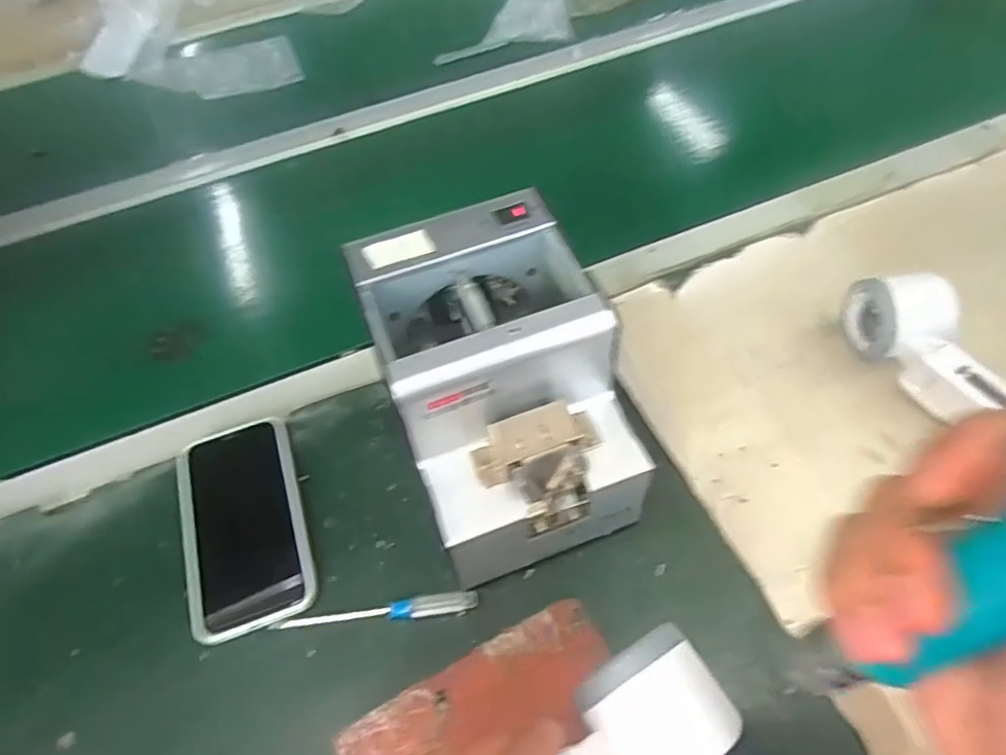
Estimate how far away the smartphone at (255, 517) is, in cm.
43.3
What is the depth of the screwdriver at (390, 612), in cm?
39.7
